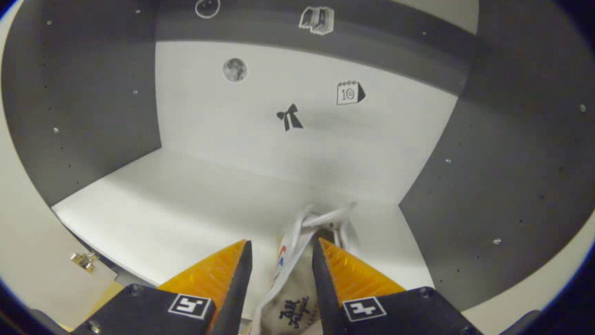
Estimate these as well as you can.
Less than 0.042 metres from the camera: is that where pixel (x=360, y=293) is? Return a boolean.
False
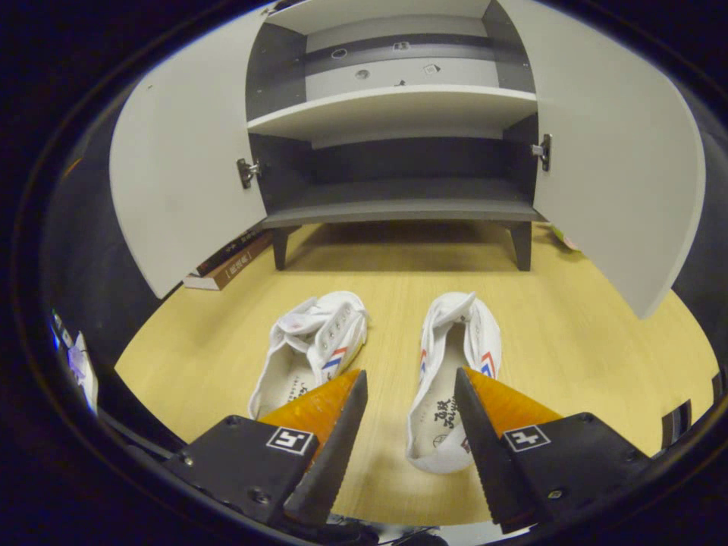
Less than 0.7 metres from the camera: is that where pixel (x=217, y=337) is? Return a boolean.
True
